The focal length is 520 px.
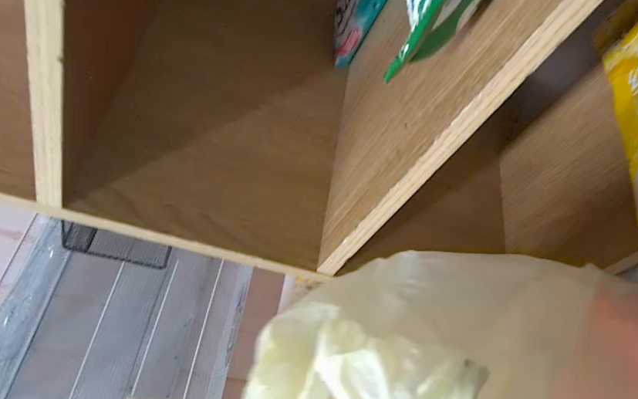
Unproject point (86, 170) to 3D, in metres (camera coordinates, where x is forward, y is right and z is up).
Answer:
(0.326, -0.122, 0.017)

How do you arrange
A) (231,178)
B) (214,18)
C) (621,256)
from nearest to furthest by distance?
(621,256) → (231,178) → (214,18)

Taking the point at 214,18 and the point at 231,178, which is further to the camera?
the point at 214,18

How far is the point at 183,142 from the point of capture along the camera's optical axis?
35.1 centimetres

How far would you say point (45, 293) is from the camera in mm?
824

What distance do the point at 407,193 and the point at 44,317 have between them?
2.251 feet

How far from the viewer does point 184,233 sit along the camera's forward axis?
1.077ft

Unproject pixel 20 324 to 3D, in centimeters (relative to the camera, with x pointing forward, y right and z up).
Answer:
(79.2, -36.2, -14.2)

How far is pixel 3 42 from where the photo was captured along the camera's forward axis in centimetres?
34.3

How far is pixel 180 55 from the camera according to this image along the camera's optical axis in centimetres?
37.6

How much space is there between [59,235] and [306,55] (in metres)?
0.558

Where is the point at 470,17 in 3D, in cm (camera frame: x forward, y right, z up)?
(19.5, 6.0, 6.9)

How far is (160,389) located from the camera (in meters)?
0.828

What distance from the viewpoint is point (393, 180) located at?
25.5 centimetres

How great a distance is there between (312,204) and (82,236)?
1.789ft

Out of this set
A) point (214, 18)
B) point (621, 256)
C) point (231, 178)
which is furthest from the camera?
point (214, 18)

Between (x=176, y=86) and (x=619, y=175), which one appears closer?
(x=619, y=175)

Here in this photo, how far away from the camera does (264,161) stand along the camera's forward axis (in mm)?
364

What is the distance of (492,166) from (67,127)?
0.311 m

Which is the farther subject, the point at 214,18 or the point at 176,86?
the point at 214,18

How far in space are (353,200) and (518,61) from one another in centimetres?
15.4

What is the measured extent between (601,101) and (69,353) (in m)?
0.746

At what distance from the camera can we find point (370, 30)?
15.44 inches
